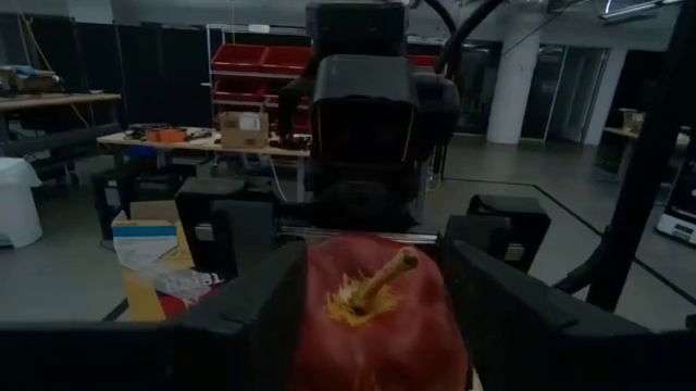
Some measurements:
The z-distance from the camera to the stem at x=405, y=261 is 10.6 centimeters.
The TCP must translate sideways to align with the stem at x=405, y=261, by 0.6 centimeters right.
